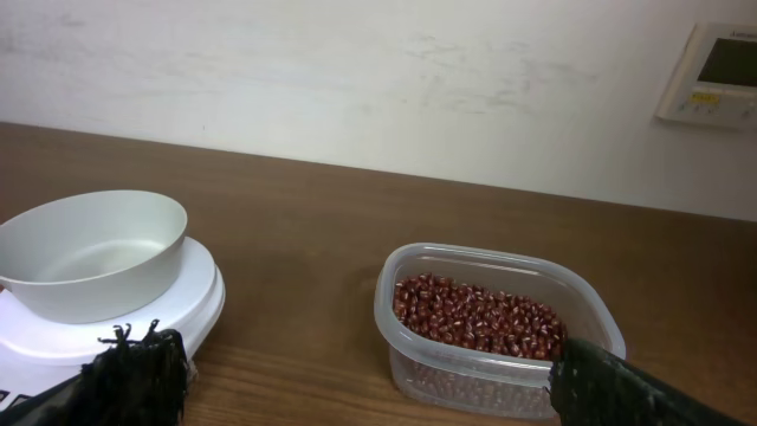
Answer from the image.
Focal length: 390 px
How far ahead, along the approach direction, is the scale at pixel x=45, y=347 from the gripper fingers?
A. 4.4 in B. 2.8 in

A

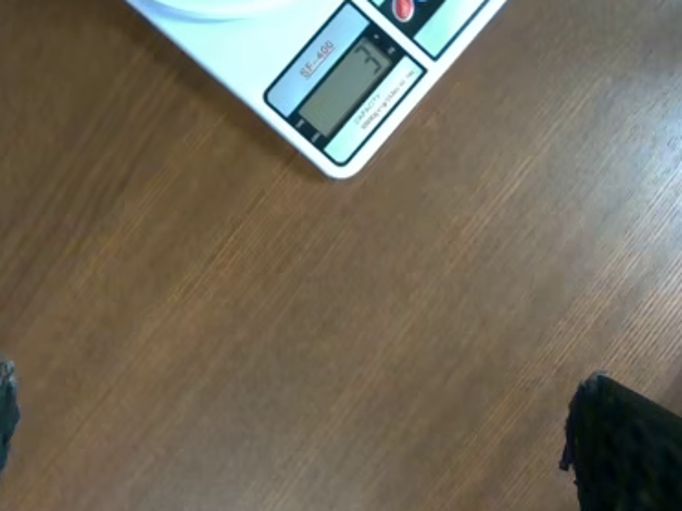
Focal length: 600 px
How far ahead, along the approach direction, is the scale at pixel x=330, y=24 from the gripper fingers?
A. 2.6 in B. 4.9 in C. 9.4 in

C

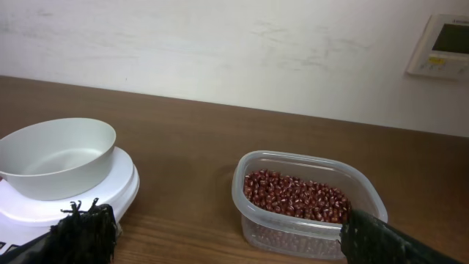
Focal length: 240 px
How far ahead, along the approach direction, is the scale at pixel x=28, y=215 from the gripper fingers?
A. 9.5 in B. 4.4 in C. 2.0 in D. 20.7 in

B

